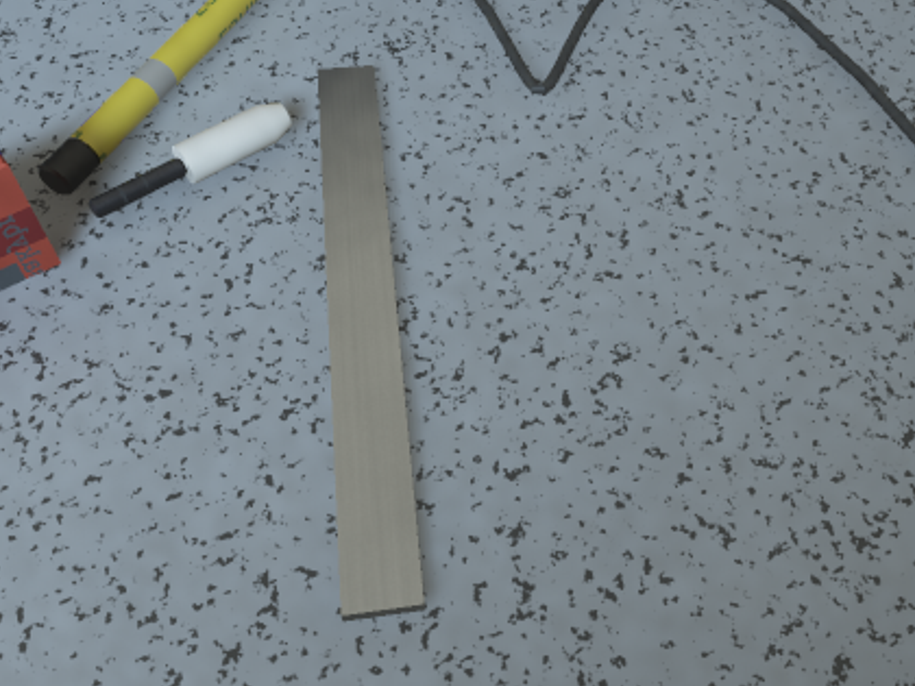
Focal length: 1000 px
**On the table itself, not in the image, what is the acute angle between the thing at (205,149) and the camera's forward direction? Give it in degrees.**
54

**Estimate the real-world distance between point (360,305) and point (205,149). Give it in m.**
0.07

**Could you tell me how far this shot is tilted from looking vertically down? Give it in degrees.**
33

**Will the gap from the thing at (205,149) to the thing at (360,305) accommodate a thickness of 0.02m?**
nope

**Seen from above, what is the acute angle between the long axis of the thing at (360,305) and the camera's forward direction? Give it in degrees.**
5

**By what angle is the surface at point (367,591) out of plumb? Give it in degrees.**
90

